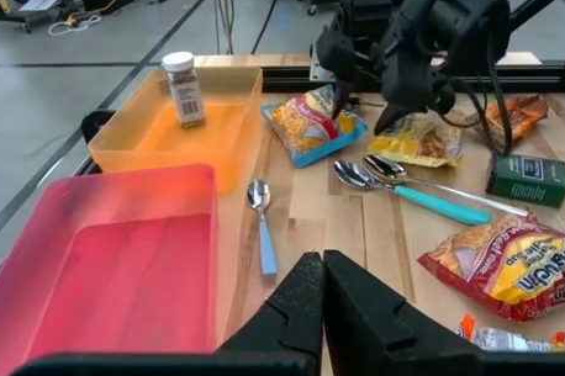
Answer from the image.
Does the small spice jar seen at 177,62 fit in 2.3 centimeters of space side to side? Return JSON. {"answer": false}
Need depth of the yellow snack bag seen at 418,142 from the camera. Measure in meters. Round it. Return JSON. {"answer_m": 0.52}
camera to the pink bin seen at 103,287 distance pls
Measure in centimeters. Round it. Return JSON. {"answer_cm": 41}
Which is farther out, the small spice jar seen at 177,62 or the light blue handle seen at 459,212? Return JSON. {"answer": "small spice jar"}
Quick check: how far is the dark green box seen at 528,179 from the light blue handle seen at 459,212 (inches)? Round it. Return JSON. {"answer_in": 4}
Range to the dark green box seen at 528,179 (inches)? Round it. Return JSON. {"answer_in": 18}
